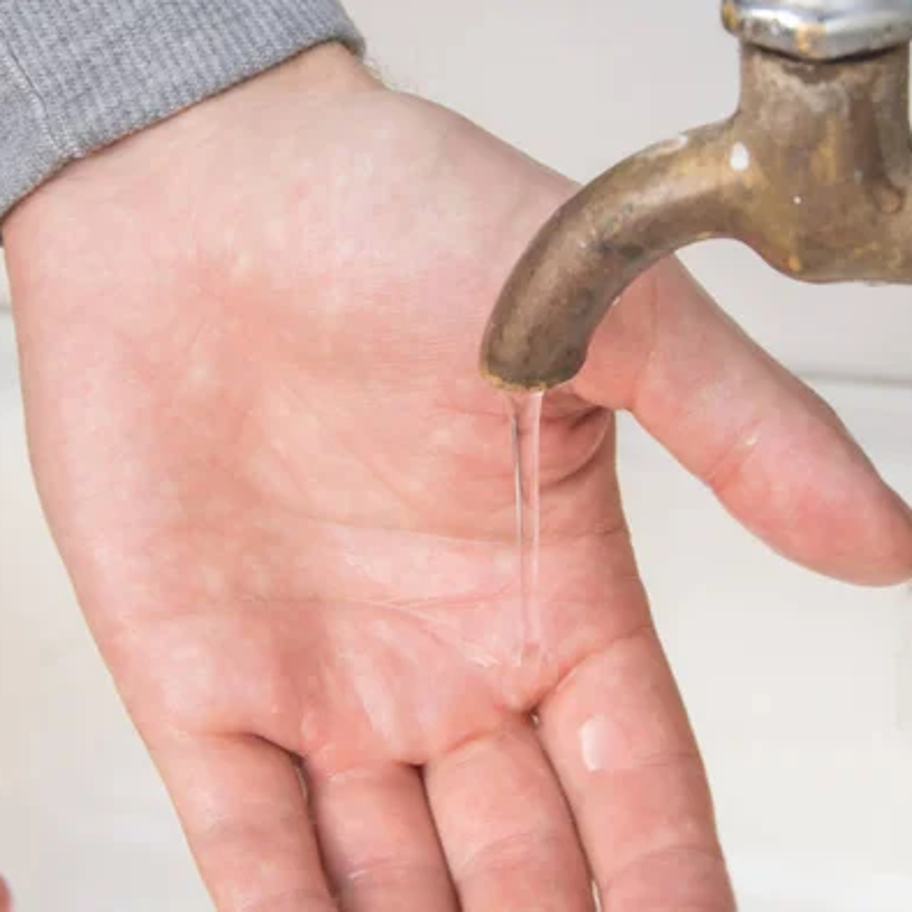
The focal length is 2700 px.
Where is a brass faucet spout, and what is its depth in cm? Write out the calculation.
Location: (607, 253)
Opposite edges: (484, 371), (732, 130)
Span in the image = √((732 − 484)² + (371 − 130)²) = 346 px
Physical span ≈ 5.5 cm
Depth = focal length × physical span / span in the image = 2700 × 5.5 / 346 = 42.9 cm
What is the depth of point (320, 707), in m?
0.549
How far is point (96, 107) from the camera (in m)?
0.574
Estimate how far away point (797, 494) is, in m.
0.515
